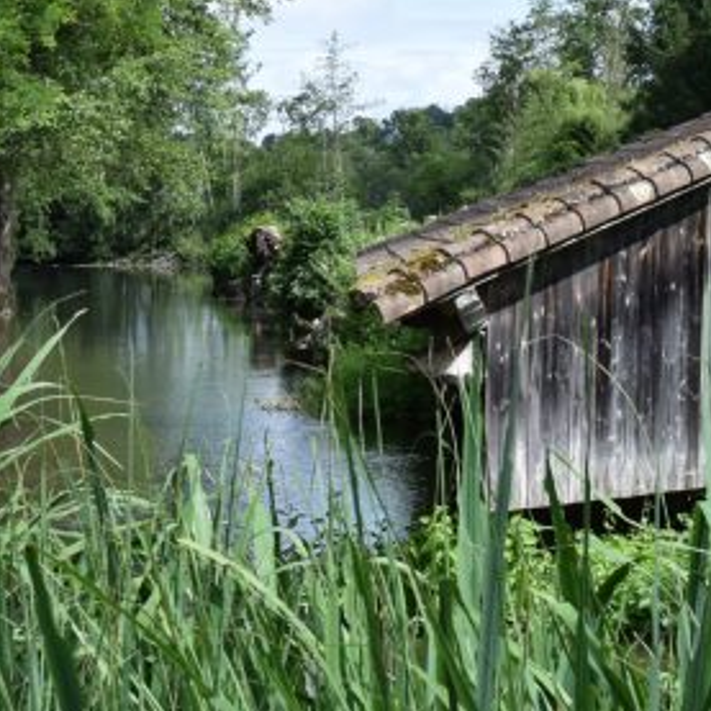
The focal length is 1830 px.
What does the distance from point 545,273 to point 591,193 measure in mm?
451

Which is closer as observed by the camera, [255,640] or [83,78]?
[255,640]

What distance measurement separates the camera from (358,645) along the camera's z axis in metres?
1.77

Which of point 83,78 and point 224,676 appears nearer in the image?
point 224,676

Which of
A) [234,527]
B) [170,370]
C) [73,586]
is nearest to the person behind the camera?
[73,586]

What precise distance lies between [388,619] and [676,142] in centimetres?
851

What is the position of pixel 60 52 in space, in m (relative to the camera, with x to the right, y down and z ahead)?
(-4.86, -4.99, 29.70)

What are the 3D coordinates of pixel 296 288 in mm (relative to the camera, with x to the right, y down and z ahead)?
(-1052, -1188, 32550)

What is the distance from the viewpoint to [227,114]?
38.1 m

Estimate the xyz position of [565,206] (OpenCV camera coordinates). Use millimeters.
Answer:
(1003, -716, 8844)

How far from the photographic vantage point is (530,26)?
54311mm

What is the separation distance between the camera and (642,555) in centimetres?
252

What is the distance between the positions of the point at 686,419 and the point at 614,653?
8.18 metres

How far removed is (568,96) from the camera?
138ft

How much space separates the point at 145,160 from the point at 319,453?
1355 inches

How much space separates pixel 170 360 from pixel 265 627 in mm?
23849

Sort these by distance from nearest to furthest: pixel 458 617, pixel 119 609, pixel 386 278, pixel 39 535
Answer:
pixel 119 609
pixel 458 617
pixel 39 535
pixel 386 278

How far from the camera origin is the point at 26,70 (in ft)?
93.6

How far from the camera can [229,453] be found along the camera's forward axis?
2.50 meters

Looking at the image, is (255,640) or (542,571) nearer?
(255,640)

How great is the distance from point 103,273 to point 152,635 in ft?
188

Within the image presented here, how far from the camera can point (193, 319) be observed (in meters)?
35.6

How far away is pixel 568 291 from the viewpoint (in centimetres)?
937
